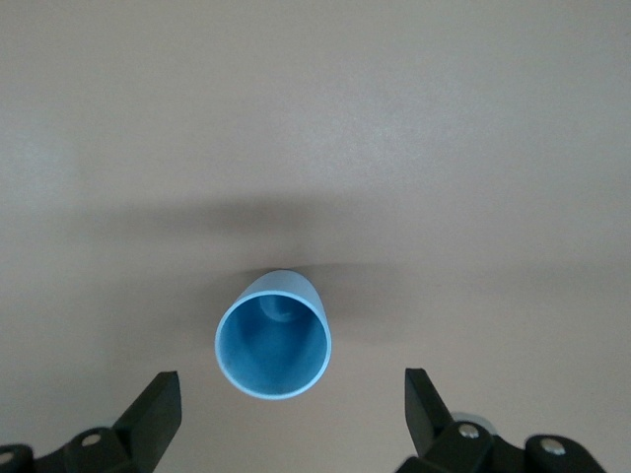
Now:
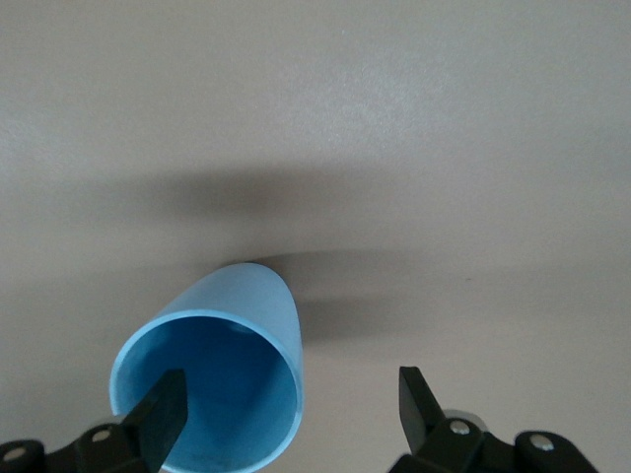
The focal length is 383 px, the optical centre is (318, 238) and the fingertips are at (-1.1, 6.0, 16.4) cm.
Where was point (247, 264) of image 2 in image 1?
[286, 270]
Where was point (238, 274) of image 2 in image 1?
[283, 276]
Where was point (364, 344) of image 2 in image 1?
[365, 333]
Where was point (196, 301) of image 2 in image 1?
[266, 287]
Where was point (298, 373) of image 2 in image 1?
[328, 334]
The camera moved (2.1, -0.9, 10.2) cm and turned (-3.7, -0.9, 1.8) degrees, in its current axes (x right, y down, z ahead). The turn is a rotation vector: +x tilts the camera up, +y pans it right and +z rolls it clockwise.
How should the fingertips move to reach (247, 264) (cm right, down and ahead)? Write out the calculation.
Same point in image 1: (286, 270)
Lens distortion: small
With the camera's turn undone = (286, 270) rotated by (3.7, 0.9, -1.8) degrees = (293, 246)
Parallax in x = 293 − 247 = 46 px
Pixels from centre = 293 − 318 = -25 px
Depth = (focal length × move right − pixels from centre × move ahead) ÷ parallax = (383 × 2.1 − (-25) × 10.2) ÷ 46 = (804.3 − (-255)) ÷ 46 = 1059.3 ÷ 46 = 23.0 cm
Right of the camera = (x − centre x) × depth ÷ focal length = (247 − 318) × 23.0 ÷ 383 = -4.3 cm
Down from the camera = (y − centre y) × depth ÷ focal length = (264 − 238) × 23.0 ÷ 383 = 1.6 cm
Offset = (right, down, depth) − fingertips = (-4.3, 1.6, 23.0) − (-1.1, 6.0, 16.4) = (-3.2, -4.4, 6.6) cm
Is that point where the fingertips would close? no
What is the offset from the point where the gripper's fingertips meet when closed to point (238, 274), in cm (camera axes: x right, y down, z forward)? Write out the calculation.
Same point in image 1: (283, 276)
Lens distortion: small
With the camera's turn undone = (283, 276) rotated by (3.7, 0.9, -1.8) degrees = (290, 252)
Parallax in x = 290 − 238 = 52 px
Pixels from centre = 290 − 318 = -28 px
Depth = (focal length × move right − pixels from centre × move ahead) ÷ parallax = (383 × 2.1 − (-28) × 10.2) ÷ 52 = (804.3 − (-285.6)) ÷ 52 = 1089.9 ÷ 52 = 21.0 cm
Right of the camera = (x − centre x) × depth ÷ focal length = (238 − 318) × 21.0 ÷ 383 = -4.4 cm
Down from the camera = (y − centre y) × depth ÷ focal length = (274 − 238) × 21.0 ÷ 383 = 2.0 cm
Offset = (right, down, depth) − fingertips = (-4.4, 2.0, 21.0) − (-1.1, 6.0, 16.4) = (-3.3, -4.0, 4.6) cm
Is that point where the fingertips would close? no
